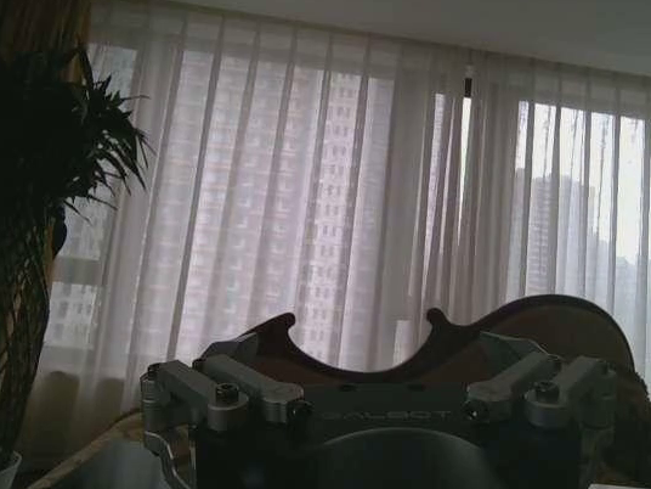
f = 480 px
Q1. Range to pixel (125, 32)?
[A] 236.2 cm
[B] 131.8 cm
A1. [A] 236.2 cm

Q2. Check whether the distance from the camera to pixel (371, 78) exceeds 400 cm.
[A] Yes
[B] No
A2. [B] No

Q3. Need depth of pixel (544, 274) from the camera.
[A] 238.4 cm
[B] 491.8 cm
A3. [A] 238.4 cm

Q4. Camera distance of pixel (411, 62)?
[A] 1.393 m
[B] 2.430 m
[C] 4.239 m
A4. [B] 2.430 m

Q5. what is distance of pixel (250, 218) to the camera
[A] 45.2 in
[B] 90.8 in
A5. [B] 90.8 in

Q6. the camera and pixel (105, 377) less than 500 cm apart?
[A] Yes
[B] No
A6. [A] Yes

